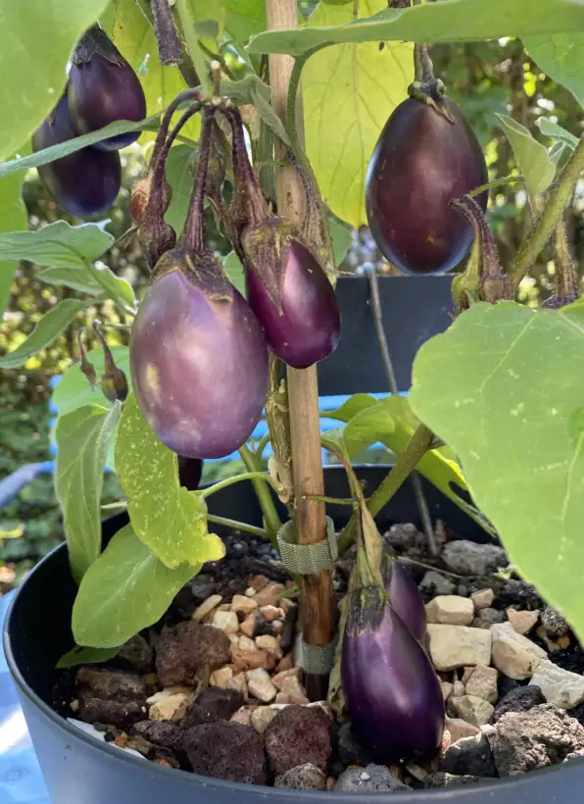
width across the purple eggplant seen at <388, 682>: 4.1 cm.
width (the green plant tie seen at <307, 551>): 2.9 cm.
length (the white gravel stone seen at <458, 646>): 3.2 cm.
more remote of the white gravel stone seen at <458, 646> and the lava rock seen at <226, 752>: The white gravel stone.
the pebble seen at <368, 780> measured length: 3.2 cm.
